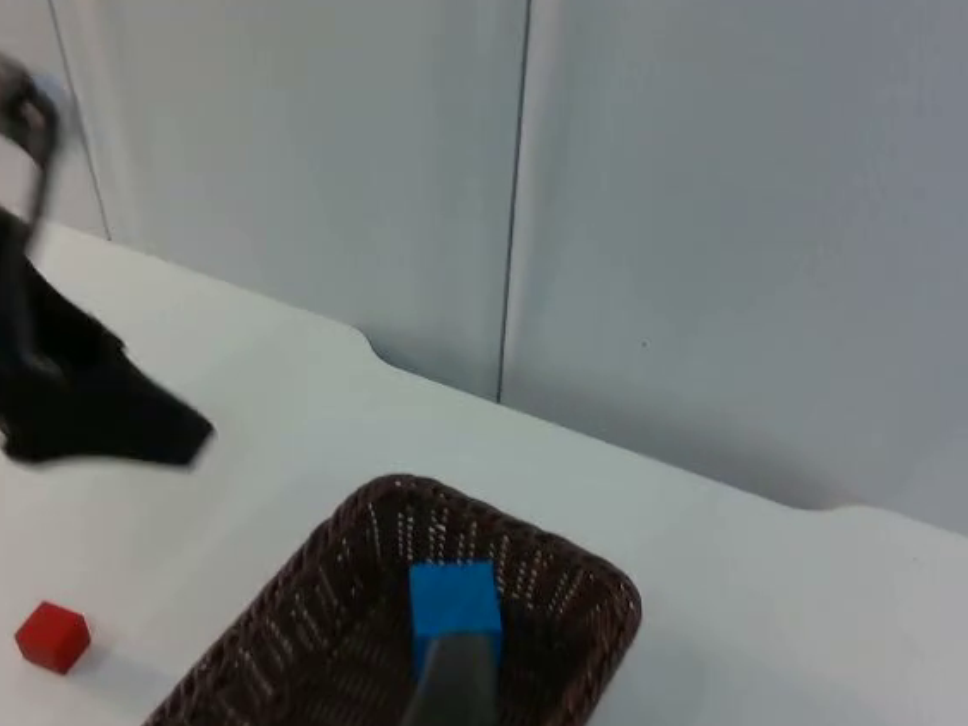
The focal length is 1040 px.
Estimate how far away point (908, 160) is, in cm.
57.9
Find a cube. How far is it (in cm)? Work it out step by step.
Location: (454, 597)
Opposite edges: (411, 620), (499, 615)
Apparent size = √((499 - 411)² + (620 - 615)²) = 88 px
True size ≈ 5.0 cm
Distance = focal length · true size / apparent size = 1040 · 5.0 / 88 = 59.1 cm
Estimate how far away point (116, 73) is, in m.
0.84
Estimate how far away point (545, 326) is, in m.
0.79
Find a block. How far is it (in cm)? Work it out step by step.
Location: (52, 637)
Opposite edges: (33, 662), (73, 613)
Apparent size = √((73 - 33)² + (662 - 613)²) = 63 px
True size ≈ 3.8 cm
Distance = focal length · true size / apparent size = 1040 · 3.8 / 63 = 62.7 cm
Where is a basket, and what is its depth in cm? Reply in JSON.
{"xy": [286, 714], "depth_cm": 61.7}
